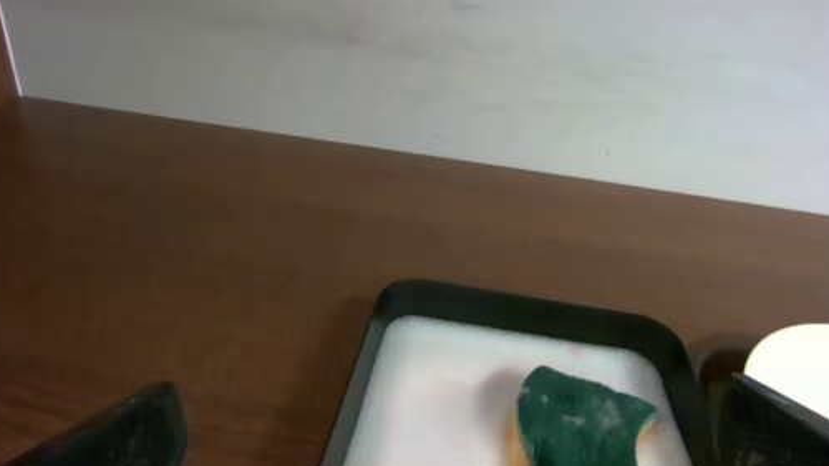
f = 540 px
Q1. Approach-axis distance from fingertips to the green sponge at (579, 423), please. Give it in centimeters. Tell me briefly.
A1. Something like 12.2cm.

Q2. What is the two-direction offset between the gripper axis and the green sponge at (579, 423), in centimeters? Tell me briefly.
A2. Roughly 6.2cm right and 13.6cm down.

